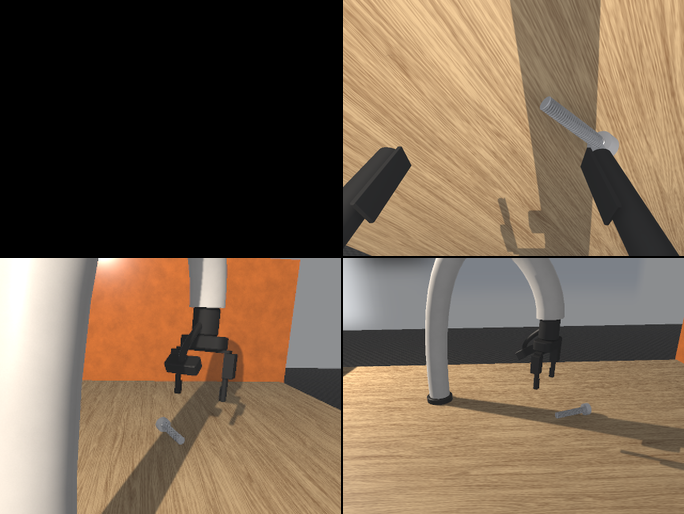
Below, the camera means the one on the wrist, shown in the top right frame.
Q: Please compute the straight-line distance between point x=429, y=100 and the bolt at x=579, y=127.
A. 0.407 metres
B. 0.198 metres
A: B
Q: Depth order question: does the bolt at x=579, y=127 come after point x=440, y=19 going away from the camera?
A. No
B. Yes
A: B
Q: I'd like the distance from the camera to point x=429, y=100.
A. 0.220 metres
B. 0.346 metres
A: A
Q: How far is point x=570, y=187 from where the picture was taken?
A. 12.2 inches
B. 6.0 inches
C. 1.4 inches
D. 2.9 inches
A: A
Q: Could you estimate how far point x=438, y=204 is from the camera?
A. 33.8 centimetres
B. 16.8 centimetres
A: A
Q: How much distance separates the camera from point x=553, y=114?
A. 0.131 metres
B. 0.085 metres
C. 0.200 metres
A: C
